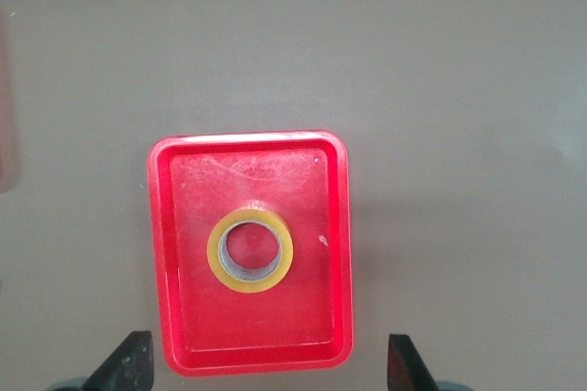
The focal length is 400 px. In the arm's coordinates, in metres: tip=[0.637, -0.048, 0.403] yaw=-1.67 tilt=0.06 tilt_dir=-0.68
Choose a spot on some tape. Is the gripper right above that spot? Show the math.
Tape: pixel (243, 279)
Spot straight below the gripper: (281, 226)
Gap right in the image ≈ -0.050 m
Gap up in the image ≈ -0.071 m
Image right, in the arm's axes = (cos(yaw), sin(yaw)) = (cos(-1.67), sin(-1.67)) = (-0.099, -0.995)
Image up, in the arm's axes = (-sin(yaw), cos(yaw)) = (0.995, -0.099)
Move = gap right * image right + gap up * image up = -0.050 * (-0.099, -0.995) + (-0.071) * (0.995, -0.099) = (-0.066, 0.057) m
Target = tip + move = (0.637, -0.048) + (-0.066, 0.057) = (0.571, 0.009) m
Length of the move = sqrt((-0.066)^2 + 0.057^2) = 0.087 m
Lined up (within 0.02 m)? 0.087 >= 0.02, so no
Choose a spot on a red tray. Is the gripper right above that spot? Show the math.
Red tray: pixel (226, 326)
Spot straight below the gripper: (281, 226)
Gap right in the image ≈ -0.082 m
Gap up in the image ≈ -0.153 m
Image right, in the arm's axes = (cos(yaw), sin(yaw)) = (cos(-1.67), sin(-1.67)) = (-0.099, -0.995)
Image up, in the arm's axes = (-sin(yaw), cos(yaw)) = (0.995, -0.099)
Move = gap right * image right + gap up * image up = -0.082 * (-0.099, -0.995) + (-0.153) * (0.995, -0.099) = (-0.144, 0.097) m
Target = tip + move = (0.637, -0.048) + (-0.144, 0.097) = (0.493, 0.049) m
Length of the move = sqrt((-0.144)^2 + 0.097^2) = 0.174 m
Lined up (within 0.02 m)? 0.174 >= 0.02, so no
